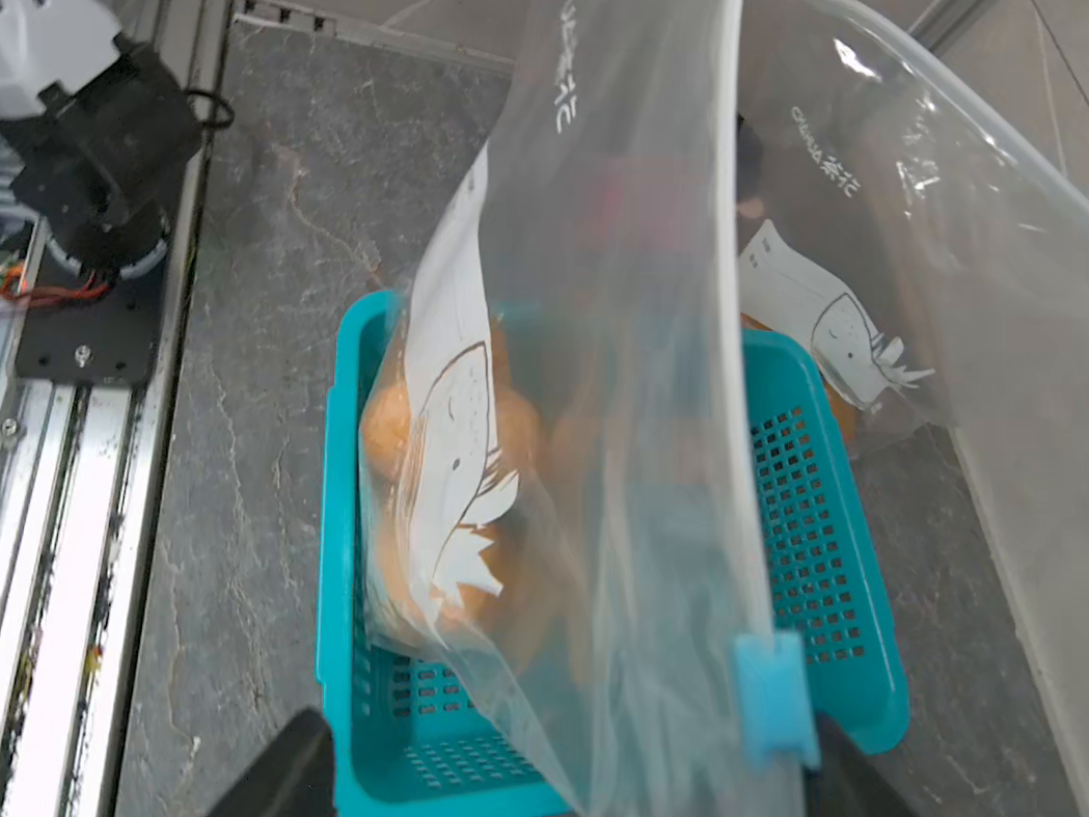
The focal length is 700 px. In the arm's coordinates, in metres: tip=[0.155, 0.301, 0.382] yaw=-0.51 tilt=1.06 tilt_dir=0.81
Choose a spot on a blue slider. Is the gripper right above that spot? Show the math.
Blue slider: pixel (772, 693)
Going straight down, the gripper lands at: (305, 777)
Offset right in the picture ≈ 0.015 m
Offset up in the picture ≈ 0.004 m
Picture right, in the arm's axes = (cos(yaw), sin(yaw)) = (cos(-0.51), sin(-0.51)) = (0.873, -0.488)
Picture up, in the arm's axes = (-sin(yaw), cos(yaw)) = (0.488, 0.873)
Move = offset right · picture right + offset up · picture up = 0.015 · (0.873, -0.488) + 0.004 · (0.488, 0.873) = (0.015, -0.004) m
New position = tip + move = (0.155, 0.301) + (0.015, -0.004) = (0.170, 0.297) m
Length of the move = √(0.015² + (-0.004)²) = 0.016 m
Lined up (within 0.02 m)? 0.016 < 0.02, so yes
